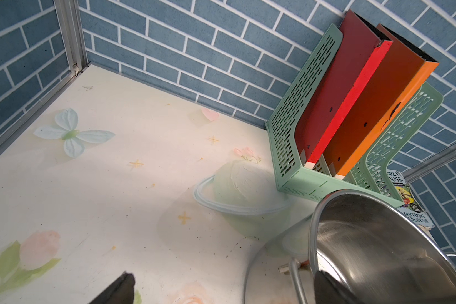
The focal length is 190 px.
TCP correction for the orange folder at pixel (406, 66) (centimetres; use signs: + is right and down):
[28.4, -9.1]
TCP centering move for the red folder at pixel (366, 43) (centimetres; use signs: + is right and down):
[21.3, -12.0]
the red folder at pixel (366, 43) z-depth (centimetres):
28.0
gripper approach offset of the orange folder at pixel (406, 66) (centimetres):
26.4
